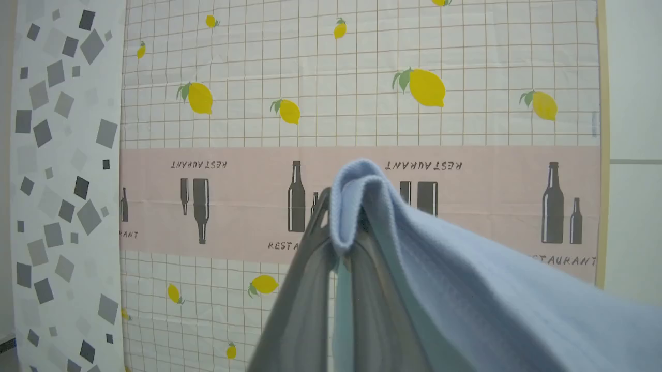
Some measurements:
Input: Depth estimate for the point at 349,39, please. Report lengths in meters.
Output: about 0.623 meters
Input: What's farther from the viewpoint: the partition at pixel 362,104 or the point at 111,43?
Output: the point at 111,43
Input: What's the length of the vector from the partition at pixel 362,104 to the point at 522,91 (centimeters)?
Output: about 36.6 centimeters
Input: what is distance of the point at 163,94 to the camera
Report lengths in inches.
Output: about 27.7 inches
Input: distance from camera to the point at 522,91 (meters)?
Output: about 0.564 meters
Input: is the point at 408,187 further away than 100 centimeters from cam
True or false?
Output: false
